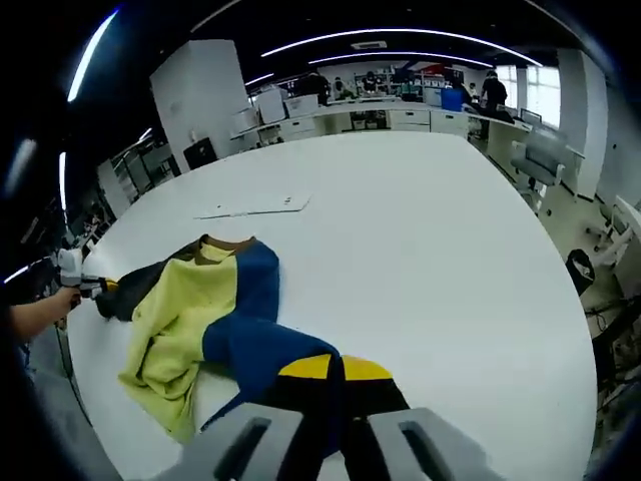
estimated depth of pixel 239,425 = 4.5 cm
further back: pixel 499,165 or pixel 198,376 = pixel 499,165
measured depth of pixel 186,154 = 203.0 cm
pixel 198,402 camera range = 14.4 cm
pixel 310,116 distance to camera = 180.0 cm
pixel 288,173 camera distance = 51.1 cm
